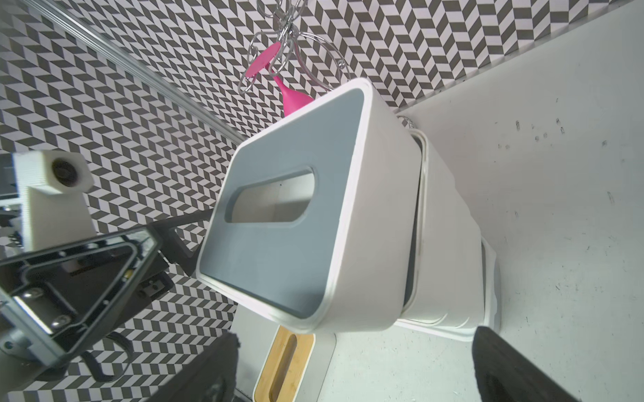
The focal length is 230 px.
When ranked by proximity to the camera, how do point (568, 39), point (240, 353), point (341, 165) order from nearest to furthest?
point (341, 165) < point (568, 39) < point (240, 353)

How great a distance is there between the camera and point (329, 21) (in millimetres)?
502

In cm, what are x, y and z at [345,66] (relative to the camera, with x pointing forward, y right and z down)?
(57.7, 6.1, -30.6)

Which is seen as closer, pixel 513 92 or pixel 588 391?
pixel 588 391

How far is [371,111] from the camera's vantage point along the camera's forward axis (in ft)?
0.379

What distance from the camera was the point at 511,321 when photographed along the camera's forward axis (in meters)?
0.277

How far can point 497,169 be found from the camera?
0.371 m

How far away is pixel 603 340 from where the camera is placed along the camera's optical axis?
0.718 ft

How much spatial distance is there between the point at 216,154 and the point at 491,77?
2.723 feet

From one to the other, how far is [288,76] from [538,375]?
0.684 meters

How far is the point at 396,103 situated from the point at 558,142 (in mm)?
366

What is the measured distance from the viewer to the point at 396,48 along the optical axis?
0.510 meters

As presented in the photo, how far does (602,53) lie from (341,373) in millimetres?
637

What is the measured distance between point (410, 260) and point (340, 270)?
0.190 ft

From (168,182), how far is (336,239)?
32.04 inches

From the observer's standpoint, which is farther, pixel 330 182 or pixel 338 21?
pixel 338 21

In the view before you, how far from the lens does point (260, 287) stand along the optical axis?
0.402 feet

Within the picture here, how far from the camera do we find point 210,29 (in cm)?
58.3

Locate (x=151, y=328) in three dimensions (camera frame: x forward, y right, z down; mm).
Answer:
(673, -480, 339)

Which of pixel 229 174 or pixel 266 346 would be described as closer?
pixel 229 174

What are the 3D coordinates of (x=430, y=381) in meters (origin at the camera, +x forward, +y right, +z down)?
(0.309, 0.153, 0.238)

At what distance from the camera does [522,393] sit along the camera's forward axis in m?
0.059

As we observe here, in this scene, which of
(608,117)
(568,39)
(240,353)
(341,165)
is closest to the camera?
(341,165)
